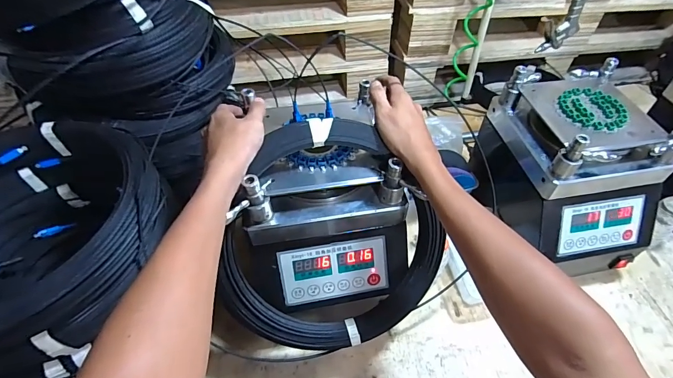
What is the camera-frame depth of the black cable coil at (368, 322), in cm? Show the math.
Edge pixels: (218, 294), (439, 266)
Real size across the line of sight ≈ 29.9 cm
Size in pixels = sqrt((439 - 218)^2 + (294 - 266)^2) = 223 px
Focal length ≈ 360 px
Distance from the camera = focal length * real size / size in pixels = 360 * 29.9 / 223 = 48.3 cm
